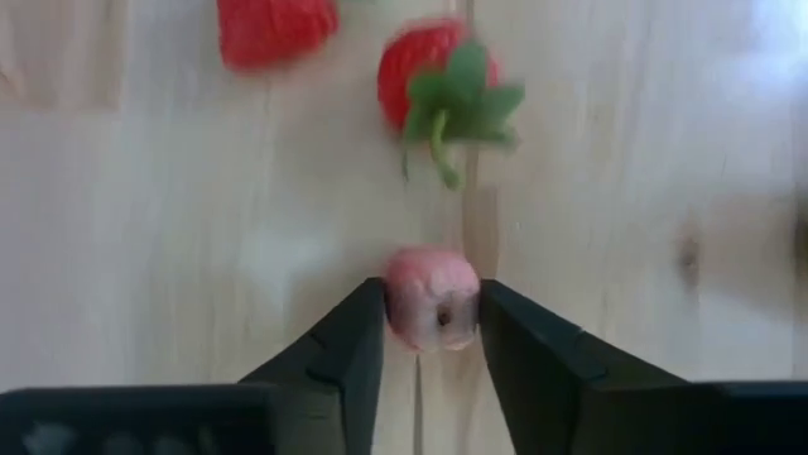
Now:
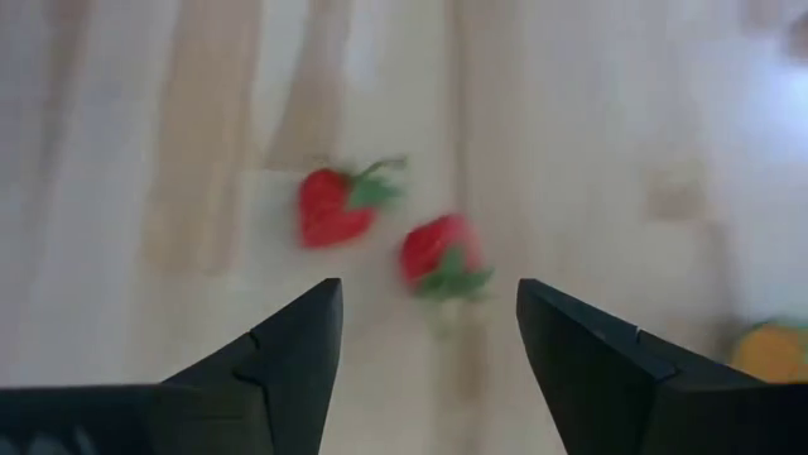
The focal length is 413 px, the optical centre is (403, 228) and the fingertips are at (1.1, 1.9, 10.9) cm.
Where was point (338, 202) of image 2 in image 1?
out of view
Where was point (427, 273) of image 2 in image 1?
[422, 89]
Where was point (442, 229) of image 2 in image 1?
[445, 29]
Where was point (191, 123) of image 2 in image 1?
out of view
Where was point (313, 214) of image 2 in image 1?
[238, 11]
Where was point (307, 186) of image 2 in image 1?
out of view
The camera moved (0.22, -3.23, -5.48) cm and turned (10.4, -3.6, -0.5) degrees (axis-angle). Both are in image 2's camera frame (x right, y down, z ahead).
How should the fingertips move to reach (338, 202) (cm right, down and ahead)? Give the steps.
Same point in image 1: out of view, so can't triangulate
Depth by eye: about 16.5 cm
Right of the camera = (x - centre x) * depth / focal length = (338 - 403) * 16.5 / 413 = -2.6 cm
Down from the camera = (y - centre y) * depth / focal length = (202 - 228) * 16.5 / 413 = -1.0 cm
Offset = (right, down, depth) - fingertips = (-2.6, -1.0, 16.5) - (1.1, 1.9, 10.9) = (-3.7, -2.9, 5.6) cm
Between the fingers? no
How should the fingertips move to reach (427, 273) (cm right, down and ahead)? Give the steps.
Same point in image 1: (422, 89)
Lens distortion: small
With the camera's turn undone = (422, 89) rotated by (-10.4, 3.6, 0.5) degrees = (448, 168)
Shift in y = 168 - 273 = -105 px
Pixels from centre = 168 - 228 = -60 px
Depth = (focal length * move down - pixels from centre * move ahead) / shift = (413 * (-3.23) - (-60) * (-5.48)) / (-105) = (-1333.99 - 328.8) / (-105) = -1662.79 / (-105) = 15.8 cm
Right of the camera = (x - centre x) * depth / focal length = (427 - 403) * 15.8 / 413 = 0.9 cm
Down from the camera = (y - centre y) * depth / focal length = (273 - 228) * 15.8 / 413 = 1.7 cm
Offset = (right, down, depth) - fingertips = (0.9, 1.7, 15.8) - (1.1, 1.9, 10.9) = (-0.2, -0.2, 4.9) cm
Between the fingers? no
